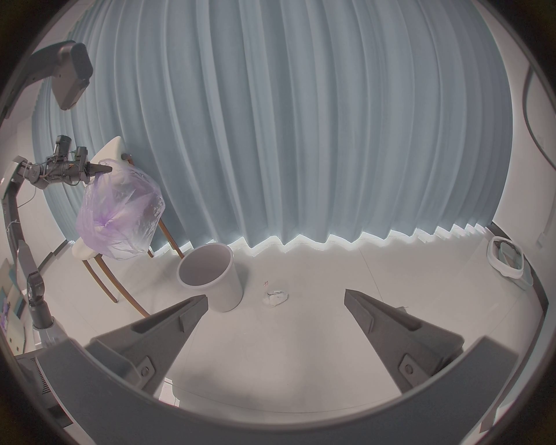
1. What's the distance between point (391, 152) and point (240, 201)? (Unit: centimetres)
75.4 cm
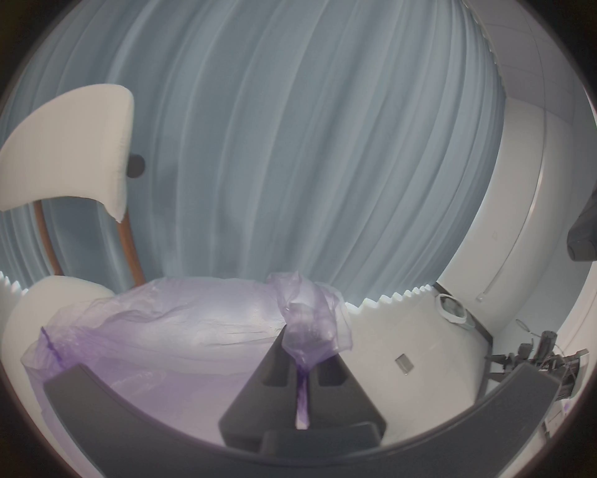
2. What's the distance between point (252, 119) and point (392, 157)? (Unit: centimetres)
48.0 cm
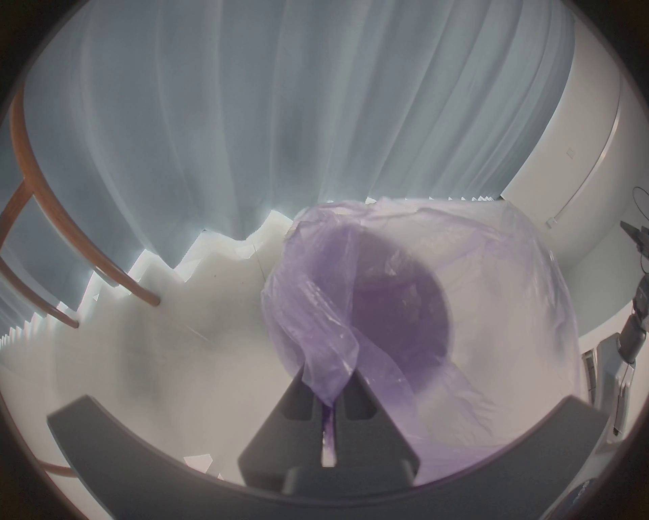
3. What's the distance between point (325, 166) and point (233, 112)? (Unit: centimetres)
21.0 cm
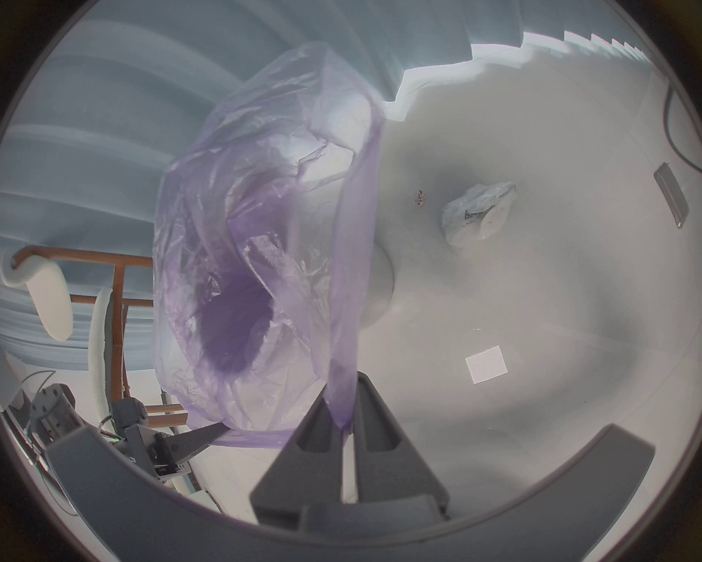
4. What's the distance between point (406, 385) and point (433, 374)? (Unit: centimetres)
5.1 cm
